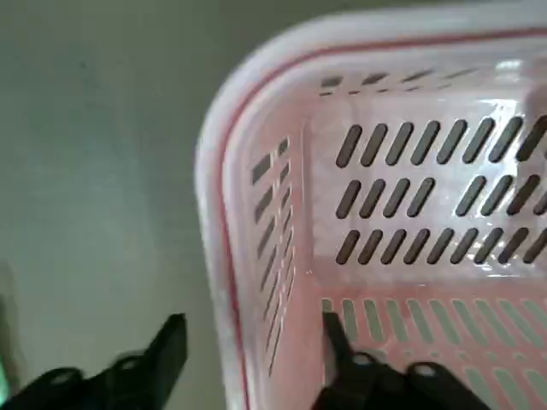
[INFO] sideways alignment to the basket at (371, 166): 8 cm right
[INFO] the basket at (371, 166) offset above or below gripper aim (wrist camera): 7 cm up
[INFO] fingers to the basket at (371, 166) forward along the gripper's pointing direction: 10 cm
